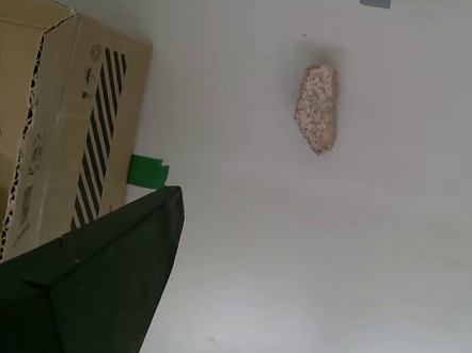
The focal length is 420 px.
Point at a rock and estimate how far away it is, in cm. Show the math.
Position in the image: (316, 103)
Endpoints: (314, 151), (318, 65)
Size in the image = sqrt((318 - 314)^2 + (151 - 65)^2) = 86 px
Real size: about 6.5 cm
Distance from the camera = focal length * real size / size in the image = 420 * 6.5 / 86 = 31.7 cm
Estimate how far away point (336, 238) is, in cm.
33.5
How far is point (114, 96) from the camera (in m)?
0.302
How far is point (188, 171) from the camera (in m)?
0.346
